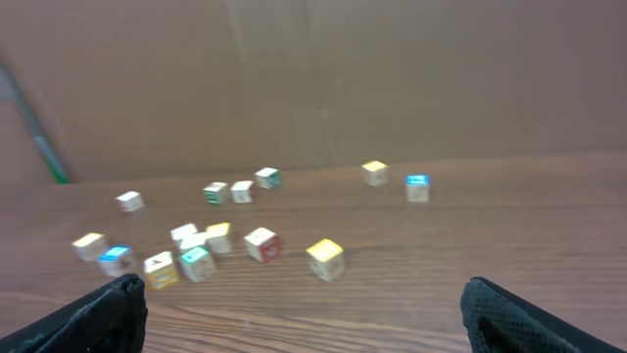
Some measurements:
> What gripper opening do I need for the yellow-faced cube @ (325, 254)?
It measures about 1.7 in.
> In terms of depth, which comes first from the camera: the yellow-faced cube @ (325, 254) or the white picture cube @ (90, 245)?
That's the yellow-faced cube.
